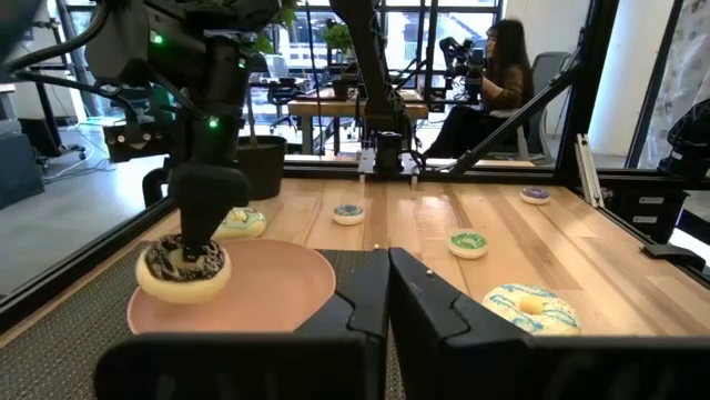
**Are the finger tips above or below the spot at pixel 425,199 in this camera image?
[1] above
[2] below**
2

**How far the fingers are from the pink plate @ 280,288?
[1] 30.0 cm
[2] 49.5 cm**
1

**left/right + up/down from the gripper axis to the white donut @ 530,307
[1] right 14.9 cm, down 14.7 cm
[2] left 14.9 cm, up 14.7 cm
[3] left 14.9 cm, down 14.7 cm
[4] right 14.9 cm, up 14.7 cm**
1

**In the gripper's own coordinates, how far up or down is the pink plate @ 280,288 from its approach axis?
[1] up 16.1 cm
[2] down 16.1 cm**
2

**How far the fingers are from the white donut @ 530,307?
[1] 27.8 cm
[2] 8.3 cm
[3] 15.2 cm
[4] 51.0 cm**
1

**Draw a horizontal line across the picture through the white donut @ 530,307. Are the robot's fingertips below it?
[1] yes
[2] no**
2

